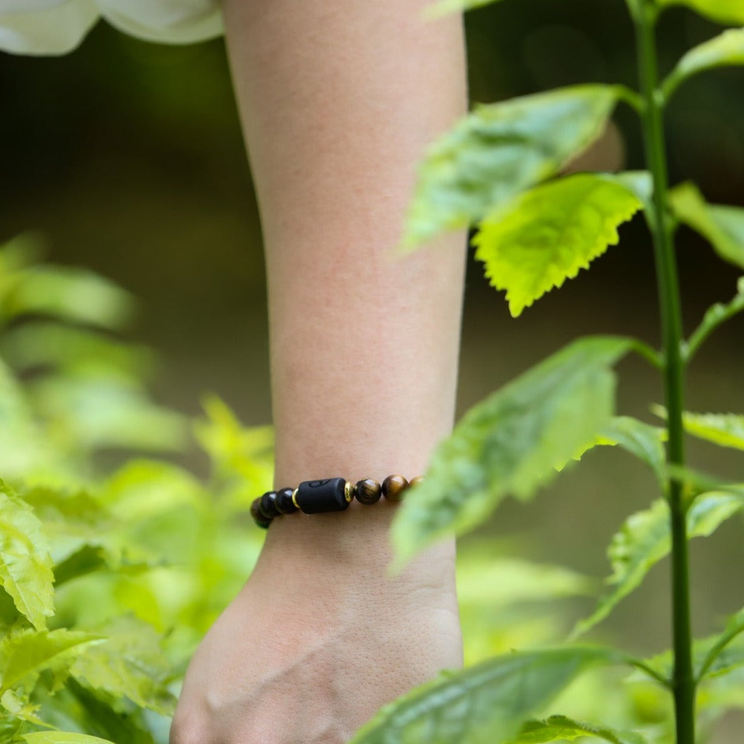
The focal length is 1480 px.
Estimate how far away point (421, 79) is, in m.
0.498
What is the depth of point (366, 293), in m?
0.496
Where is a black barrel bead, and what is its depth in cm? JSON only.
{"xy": [322, 496], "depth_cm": 48.4}
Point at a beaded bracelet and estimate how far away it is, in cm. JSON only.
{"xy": [326, 496], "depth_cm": 48.3}
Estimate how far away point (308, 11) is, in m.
0.495
